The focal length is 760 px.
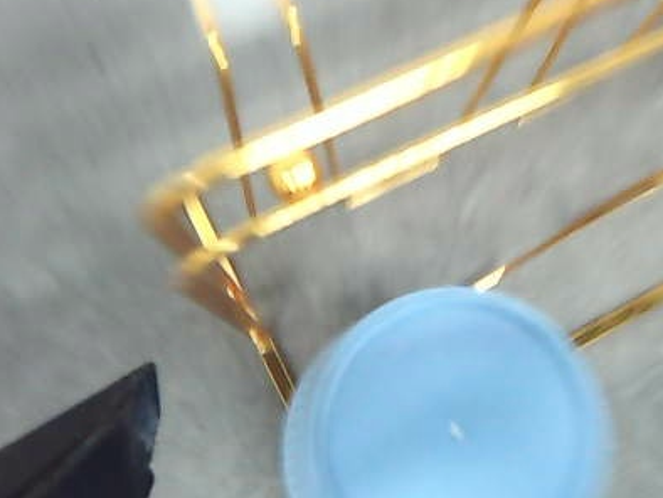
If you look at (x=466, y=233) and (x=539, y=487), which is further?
(x=466, y=233)

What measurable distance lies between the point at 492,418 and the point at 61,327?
7.93 inches

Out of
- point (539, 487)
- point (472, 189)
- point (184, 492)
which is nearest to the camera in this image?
point (539, 487)

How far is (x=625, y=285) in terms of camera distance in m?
0.305

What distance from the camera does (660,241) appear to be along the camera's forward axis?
30.9 centimetres

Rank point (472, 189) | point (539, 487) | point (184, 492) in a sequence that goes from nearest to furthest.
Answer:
point (539, 487) < point (184, 492) < point (472, 189)

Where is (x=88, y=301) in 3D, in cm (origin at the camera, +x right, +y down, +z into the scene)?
(-9.1, 2.0, 30.6)

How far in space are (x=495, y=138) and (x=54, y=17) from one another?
0.191 m

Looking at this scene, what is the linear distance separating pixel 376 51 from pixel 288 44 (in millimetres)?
37

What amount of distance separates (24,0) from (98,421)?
0.892 ft

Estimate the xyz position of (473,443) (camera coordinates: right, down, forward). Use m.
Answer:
(0.028, 0.038, 0.151)

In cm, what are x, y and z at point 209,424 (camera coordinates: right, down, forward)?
(-4.5, 6.5, 29.7)

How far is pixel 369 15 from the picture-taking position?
0.329 m

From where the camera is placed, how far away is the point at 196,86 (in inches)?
12.73

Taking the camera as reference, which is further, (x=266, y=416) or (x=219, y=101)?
(x=219, y=101)

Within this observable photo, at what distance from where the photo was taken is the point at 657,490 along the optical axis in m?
0.291

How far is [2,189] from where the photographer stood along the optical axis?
0.315 meters

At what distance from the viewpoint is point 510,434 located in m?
0.151

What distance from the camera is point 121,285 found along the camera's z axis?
0.307 meters

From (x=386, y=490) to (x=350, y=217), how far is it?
0.171 metres

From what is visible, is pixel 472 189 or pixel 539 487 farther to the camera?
pixel 472 189

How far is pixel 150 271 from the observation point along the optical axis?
0.308 meters

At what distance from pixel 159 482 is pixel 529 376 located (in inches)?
7.19
